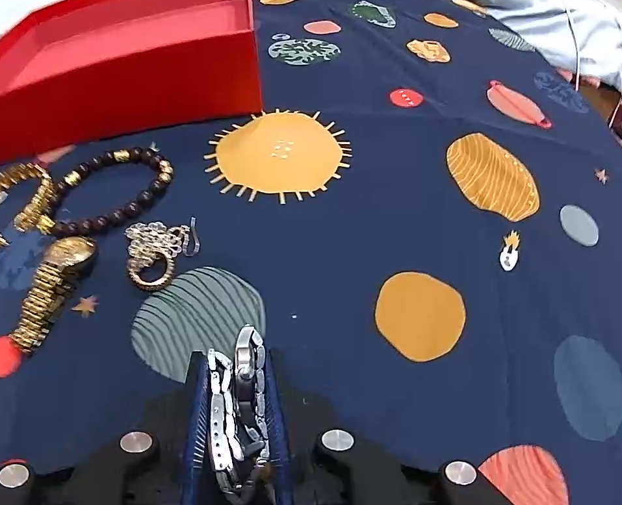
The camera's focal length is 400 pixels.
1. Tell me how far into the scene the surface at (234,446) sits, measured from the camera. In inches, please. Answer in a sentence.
In camera coordinates, the surface at (234,446) has a depth of 4.0 inches.
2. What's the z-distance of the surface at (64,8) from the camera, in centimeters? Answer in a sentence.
The camera sees the surface at (64,8) at a depth of 31.0 centimeters.
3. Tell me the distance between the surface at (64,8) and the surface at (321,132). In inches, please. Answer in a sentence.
The vector from the surface at (64,8) to the surface at (321,132) has a length of 13.5 inches.
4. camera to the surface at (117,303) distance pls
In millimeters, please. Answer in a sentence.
The estimated depth of the surface at (117,303) from the camera is 144 millimeters.
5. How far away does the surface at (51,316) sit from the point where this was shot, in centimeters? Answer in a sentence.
The z-distance from the camera to the surface at (51,316) is 13.8 centimeters.
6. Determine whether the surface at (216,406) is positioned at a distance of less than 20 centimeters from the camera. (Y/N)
Y
